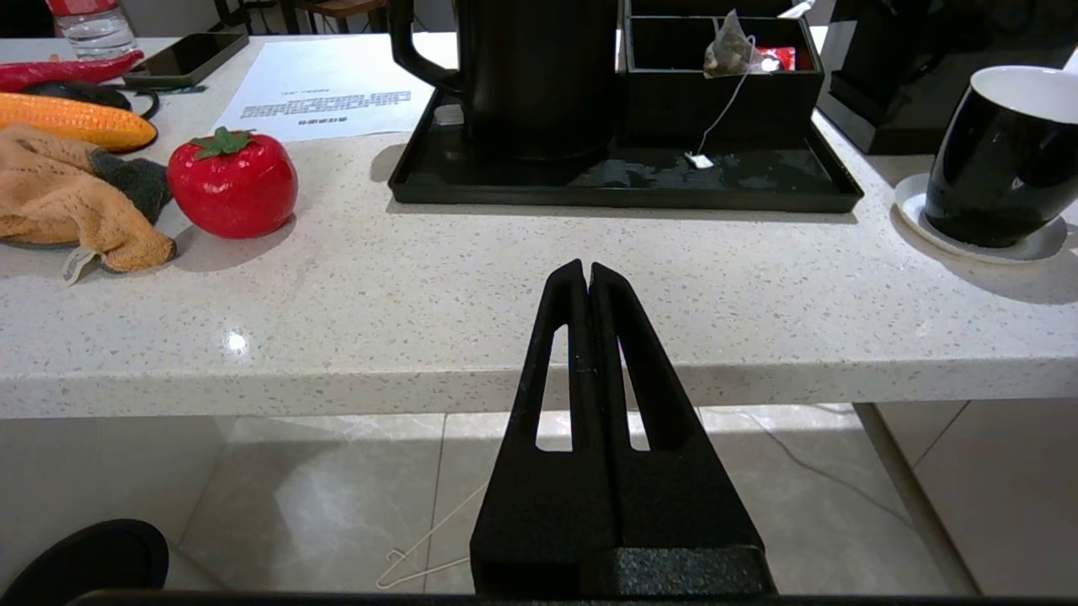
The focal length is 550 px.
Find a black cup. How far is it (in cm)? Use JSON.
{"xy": [1002, 155], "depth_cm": 34.3}
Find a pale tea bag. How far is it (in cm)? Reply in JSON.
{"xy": [730, 46], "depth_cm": 45.4}
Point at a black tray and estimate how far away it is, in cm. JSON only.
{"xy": [623, 180], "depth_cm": 43.8}
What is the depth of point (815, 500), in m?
1.117
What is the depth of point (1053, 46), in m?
0.426
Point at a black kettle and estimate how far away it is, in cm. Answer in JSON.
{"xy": [539, 75], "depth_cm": 42.4}
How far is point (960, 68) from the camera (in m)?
0.436
